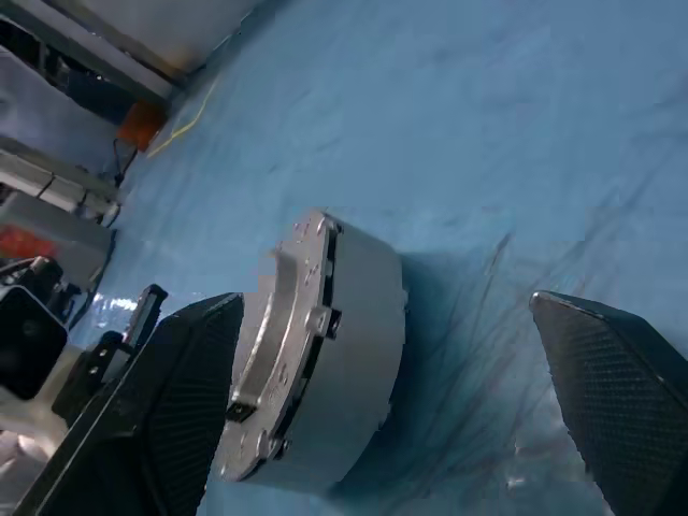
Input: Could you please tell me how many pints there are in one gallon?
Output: Eight pints
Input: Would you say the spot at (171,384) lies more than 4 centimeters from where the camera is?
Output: yes
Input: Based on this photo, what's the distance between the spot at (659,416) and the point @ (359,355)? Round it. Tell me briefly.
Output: My estimate is 8 centimeters.
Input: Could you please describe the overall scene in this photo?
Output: A silvery metal part with a curved outline and bolts along its edge rests on a scuffed blue surface. Two black gripper fingers reach in from the lower left and the right, on either side of the part. Various pieces of equipment, some with orange-red areas, are visible along the left side.
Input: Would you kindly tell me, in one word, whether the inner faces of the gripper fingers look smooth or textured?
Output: Textured
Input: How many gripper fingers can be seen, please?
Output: Two fingers
